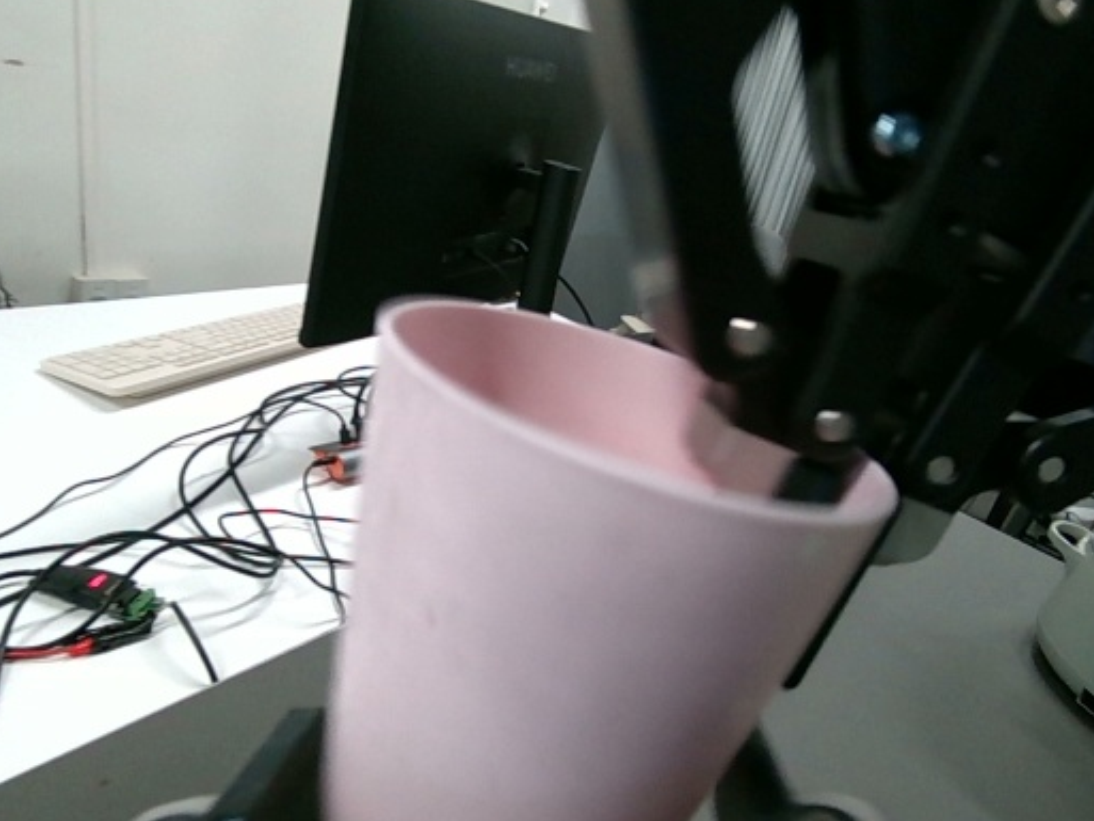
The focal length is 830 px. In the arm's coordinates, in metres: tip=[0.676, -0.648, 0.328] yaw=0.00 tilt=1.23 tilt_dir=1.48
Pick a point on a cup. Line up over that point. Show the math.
Cup: pixel (568, 642)
Spot straight below the gripper: (522, 770)
Offset right in the image: about -0.006 m (as if seen from straight overhead; perspective puts the point's pixel right of the landing spot)
Offset up in the image: about -0.045 m (as if seen from straight overhead; perspective puts the point's pixel above the landing spot)
Image right, in the arm's axes = (cos(yaw), sin(yaw)) = (cos(0.00), sin(0.00)) = (1.000, 0.000)
Image up, in the arm's axes = (-sin(yaw), cos(yaw)) = (0.000, 1.000)
Move = offset right * image right + offset up * image up = -0.006 * (1.000, 0.000) + (-0.045) * (0.000, 1.000) = (-0.006, -0.045) m
Goal = tip + move = (0.676, -0.648) + (-0.006, -0.045) = (0.670, -0.693) m
Distance to move = sqrt((-0.006)^2 + (-0.045)^2) = 0.045 m
Lined up before moving (within 0.02 m)? 0.045 >= 0.02, so no
